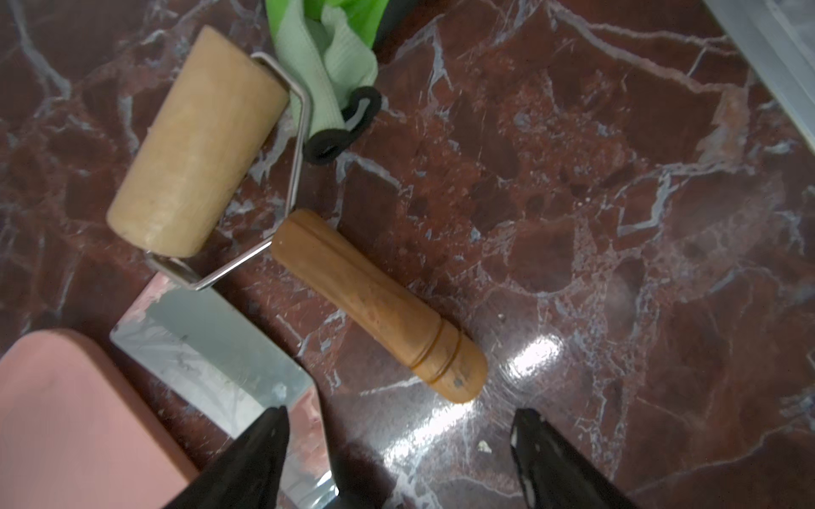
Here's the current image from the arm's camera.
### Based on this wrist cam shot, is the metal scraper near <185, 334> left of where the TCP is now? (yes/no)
yes

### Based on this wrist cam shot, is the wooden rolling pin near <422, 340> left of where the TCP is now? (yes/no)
no

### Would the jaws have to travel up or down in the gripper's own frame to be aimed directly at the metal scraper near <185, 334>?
down

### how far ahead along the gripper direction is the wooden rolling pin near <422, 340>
1.5 inches

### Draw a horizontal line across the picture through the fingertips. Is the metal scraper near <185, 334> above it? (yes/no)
yes

